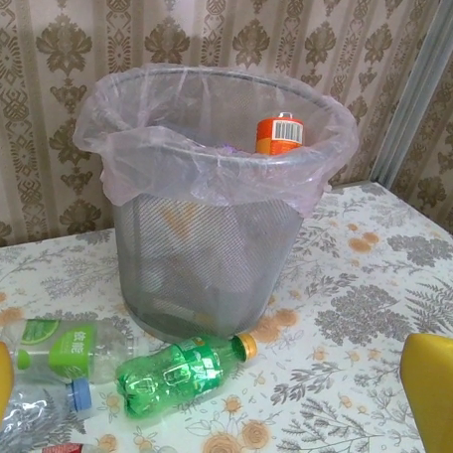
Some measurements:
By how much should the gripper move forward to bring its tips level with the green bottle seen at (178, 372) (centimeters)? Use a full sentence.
The fingertips would come level with the green bottle seen at (178, 372) after a forward move of 21.9 cm.
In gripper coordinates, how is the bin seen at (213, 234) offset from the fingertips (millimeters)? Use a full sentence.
Measured from the fingertips in the tool frame, the bin seen at (213, 234) lies 13 mm to the right, 104 mm down and 250 mm forward.
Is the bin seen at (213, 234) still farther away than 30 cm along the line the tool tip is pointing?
no
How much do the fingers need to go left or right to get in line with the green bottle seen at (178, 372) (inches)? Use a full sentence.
The off-center distance of the green bottle seen at (178, 372) from the gripper centerline is 0.8 in to the left.
